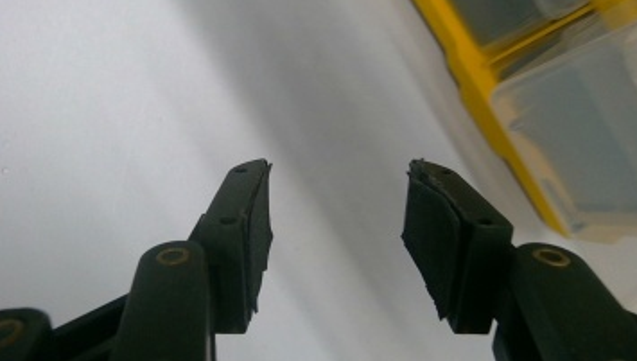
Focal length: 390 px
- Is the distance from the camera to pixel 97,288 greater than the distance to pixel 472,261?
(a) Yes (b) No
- a
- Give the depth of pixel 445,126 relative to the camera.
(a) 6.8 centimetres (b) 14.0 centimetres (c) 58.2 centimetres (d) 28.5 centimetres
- d
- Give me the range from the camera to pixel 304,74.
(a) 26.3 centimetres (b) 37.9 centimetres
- a
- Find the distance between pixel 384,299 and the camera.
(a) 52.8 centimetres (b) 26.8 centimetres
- b
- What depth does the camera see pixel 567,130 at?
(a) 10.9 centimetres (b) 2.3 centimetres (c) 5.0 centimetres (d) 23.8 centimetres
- d
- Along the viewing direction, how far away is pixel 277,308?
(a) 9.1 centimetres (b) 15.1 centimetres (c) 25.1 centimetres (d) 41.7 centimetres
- c
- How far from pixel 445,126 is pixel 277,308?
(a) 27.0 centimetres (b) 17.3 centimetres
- b
